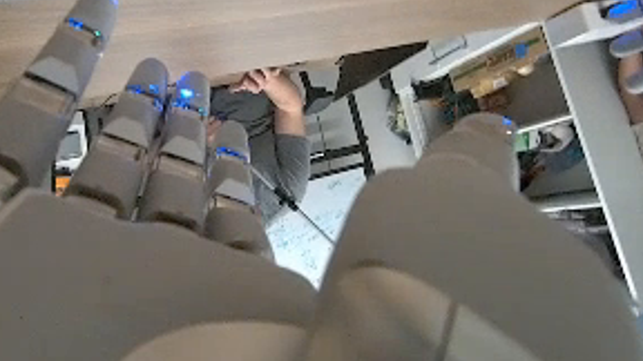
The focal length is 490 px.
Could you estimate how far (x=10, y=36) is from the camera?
13.80 inches

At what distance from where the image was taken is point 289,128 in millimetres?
1258

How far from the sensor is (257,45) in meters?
0.528

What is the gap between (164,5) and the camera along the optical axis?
0.371m

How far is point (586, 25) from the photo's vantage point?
80.8 cm

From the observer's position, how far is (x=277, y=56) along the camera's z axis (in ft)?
1.932

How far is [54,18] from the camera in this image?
34.4 centimetres
